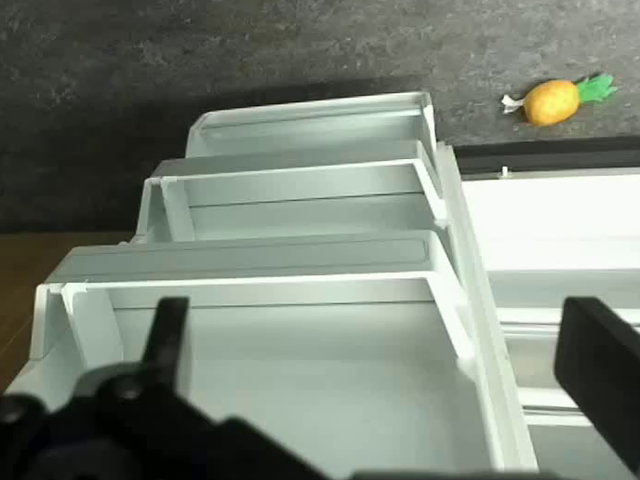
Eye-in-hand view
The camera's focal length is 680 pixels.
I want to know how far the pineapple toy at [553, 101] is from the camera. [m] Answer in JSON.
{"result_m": 1.395}
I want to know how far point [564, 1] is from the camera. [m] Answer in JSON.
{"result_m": 1.346}
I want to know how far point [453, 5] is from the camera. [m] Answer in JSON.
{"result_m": 1.366}
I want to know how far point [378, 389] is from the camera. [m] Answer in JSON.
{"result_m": 0.706}
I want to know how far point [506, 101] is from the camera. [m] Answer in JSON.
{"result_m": 1.443}
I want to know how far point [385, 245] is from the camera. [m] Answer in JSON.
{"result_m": 0.654}
